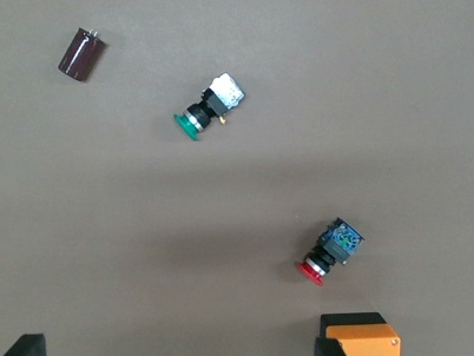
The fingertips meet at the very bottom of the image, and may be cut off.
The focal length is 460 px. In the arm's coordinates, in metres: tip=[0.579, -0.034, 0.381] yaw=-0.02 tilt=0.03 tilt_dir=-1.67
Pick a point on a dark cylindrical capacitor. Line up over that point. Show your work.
Dark cylindrical capacitor: pixel (81, 55)
Going straight down, the gripper lands at: (202, 182)
Offset right in the image ≈ -0.129 m
Offset up in the image ≈ 0.144 m
Image right, in the arm's axes = (cos(yaw), sin(yaw)) = (cos(-0.02), sin(-0.02)) = (1.000, -0.020)
Image up, in the arm's axes = (-sin(yaw), cos(yaw)) = (0.020, 1.000)
Move = offset right × image right + offset up × image up = -0.129 × (1.000, -0.020) + 0.144 × (0.020, 1.000) = (-0.126, 0.147) m
Goal = tip + move = (0.579, -0.034) + (-0.126, 0.147) = (0.453, 0.113) m
Distance to move = √((-0.126)² + 0.147²) = 0.194 m
Already lined up (within 0.02 m)? 0.194 ≥ 0.02, so no
